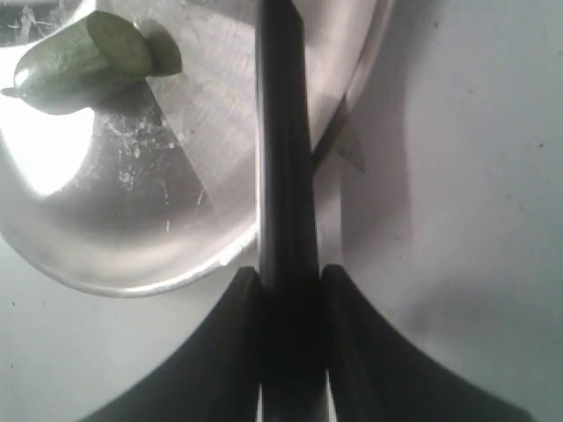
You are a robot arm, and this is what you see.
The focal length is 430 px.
Q: From where the camera stands, is the surface at [266, 197] or the surface at [116, 280] closer?
A: surface at [266, 197]
Q: Now determine: the surface at [409, 181] or the surface at [110, 287], which is farther from the camera?
A: surface at [110, 287]
Q: What distance separates the surface at [116, 280] from the surface at [266, 197]? Give it in m. Number only.
A: 0.117
